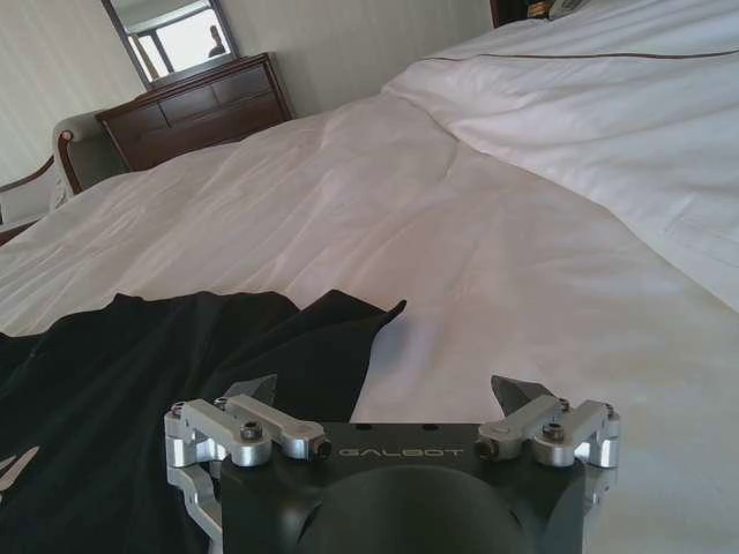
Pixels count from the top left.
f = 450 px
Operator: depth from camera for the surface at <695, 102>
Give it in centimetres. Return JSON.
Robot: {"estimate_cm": 34.9}
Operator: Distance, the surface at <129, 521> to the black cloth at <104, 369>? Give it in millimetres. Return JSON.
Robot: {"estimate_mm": 197}
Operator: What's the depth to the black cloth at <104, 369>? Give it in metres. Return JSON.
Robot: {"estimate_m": 0.412}
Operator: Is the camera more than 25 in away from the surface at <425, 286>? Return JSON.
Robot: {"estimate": false}
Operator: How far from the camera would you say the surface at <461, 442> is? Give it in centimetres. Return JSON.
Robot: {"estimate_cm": 12.7}
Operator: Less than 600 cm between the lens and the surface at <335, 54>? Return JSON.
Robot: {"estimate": true}
